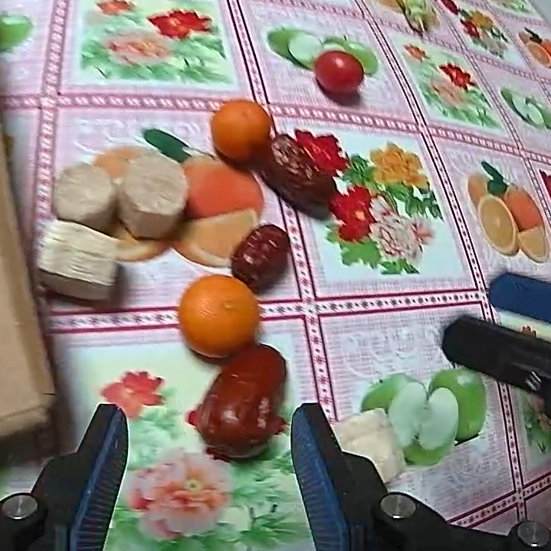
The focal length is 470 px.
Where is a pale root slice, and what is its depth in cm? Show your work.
Position in the image: (76, 264)
Opposite edges: (67, 295), (89, 228)
Apparent span = √((89 − 67)² + (295 − 228)²) = 71 px
True span ≈ 2.8 cm
Depth = focal length × true span ÷ apparent span = 470 × 2.8 ÷ 71 = 18.5 cm
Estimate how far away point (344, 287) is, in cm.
23.1
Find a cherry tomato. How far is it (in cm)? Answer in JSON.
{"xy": [339, 73], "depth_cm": 26.3}
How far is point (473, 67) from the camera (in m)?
0.357
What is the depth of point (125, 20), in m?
0.266
